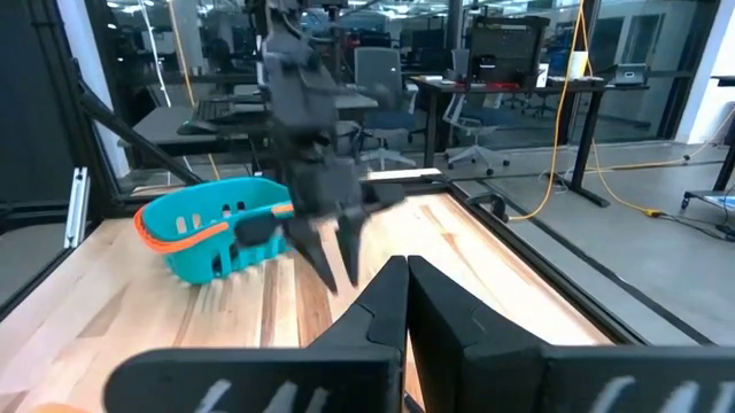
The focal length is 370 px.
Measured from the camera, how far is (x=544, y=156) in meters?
4.07

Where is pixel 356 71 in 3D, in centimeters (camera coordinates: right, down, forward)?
(-14.5, -119.7, 327.7)

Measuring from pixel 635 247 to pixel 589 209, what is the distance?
58.3cm

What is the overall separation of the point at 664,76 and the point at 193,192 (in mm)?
5554

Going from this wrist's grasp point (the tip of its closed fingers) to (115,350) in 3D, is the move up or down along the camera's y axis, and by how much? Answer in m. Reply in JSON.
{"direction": "down", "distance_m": 0.145}

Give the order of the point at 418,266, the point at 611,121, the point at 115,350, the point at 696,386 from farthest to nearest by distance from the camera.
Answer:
the point at 611,121 → the point at 115,350 → the point at 418,266 → the point at 696,386

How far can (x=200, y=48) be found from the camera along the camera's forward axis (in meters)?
3.46

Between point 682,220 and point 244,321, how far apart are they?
3321 millimetres

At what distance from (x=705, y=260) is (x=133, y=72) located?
4.66 metres

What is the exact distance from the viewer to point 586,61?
2.69 metres

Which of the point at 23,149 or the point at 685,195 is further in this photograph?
the point at 685,195

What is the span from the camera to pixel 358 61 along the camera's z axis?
3.27 metres

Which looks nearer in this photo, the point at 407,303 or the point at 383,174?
the point at 407,303

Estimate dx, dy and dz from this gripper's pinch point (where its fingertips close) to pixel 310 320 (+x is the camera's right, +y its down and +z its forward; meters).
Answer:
(-0.090, 0.126, 0.364)

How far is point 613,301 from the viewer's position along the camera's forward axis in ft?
6.14

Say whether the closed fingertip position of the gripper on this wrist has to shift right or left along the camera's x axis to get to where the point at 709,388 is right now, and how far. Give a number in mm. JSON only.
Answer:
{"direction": "right", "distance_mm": 21}

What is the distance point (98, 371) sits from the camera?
15.46 inches

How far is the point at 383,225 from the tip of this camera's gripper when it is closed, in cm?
61.2

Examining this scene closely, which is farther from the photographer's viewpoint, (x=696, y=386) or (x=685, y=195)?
(x=685, y=195)

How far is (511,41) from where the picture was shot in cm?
226.6

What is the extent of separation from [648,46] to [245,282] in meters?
5.48

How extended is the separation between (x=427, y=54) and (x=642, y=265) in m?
2.62

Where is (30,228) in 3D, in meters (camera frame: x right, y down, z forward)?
(-0.632, 0.040, 0.679)

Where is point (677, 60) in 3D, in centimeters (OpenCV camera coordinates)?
(366.0, -177.2, 443.5)

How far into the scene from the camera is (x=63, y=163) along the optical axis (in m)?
0.68

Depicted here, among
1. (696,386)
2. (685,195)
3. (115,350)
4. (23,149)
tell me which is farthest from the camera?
(685,195)

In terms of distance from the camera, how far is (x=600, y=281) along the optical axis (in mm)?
2035
